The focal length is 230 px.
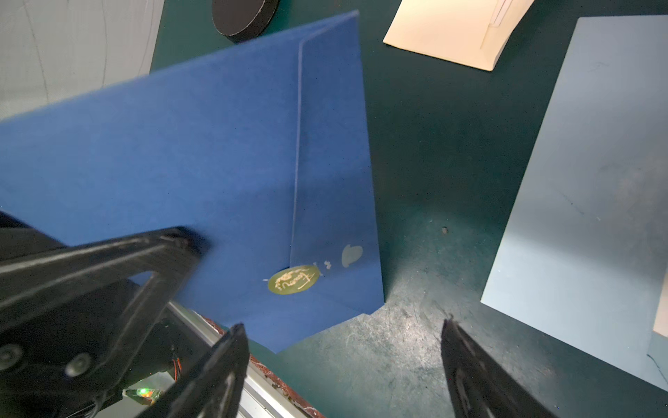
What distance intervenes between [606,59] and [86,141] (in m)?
0.245

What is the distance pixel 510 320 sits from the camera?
0.170 metres

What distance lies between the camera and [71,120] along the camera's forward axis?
2.71 inches

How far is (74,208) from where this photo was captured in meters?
0.085

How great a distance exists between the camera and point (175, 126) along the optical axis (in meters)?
0.075

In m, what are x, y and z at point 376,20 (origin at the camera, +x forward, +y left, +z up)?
(0.258, -0.042, 0.190)

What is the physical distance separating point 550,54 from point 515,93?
0.025m

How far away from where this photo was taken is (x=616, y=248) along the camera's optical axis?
5.09 inches

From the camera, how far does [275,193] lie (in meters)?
0.104

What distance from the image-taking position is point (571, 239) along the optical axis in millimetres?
142

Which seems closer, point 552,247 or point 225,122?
point 225,122

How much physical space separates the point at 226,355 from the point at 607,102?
0.732 ft

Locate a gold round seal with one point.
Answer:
(293,285)

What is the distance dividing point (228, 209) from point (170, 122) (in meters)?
0.038

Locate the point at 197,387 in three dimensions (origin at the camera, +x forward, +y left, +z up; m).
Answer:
(0.070, 0.042, -0.051)

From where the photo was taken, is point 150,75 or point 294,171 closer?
point 150,75

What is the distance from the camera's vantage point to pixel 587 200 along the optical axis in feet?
0.446

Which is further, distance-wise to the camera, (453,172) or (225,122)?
(453,172)
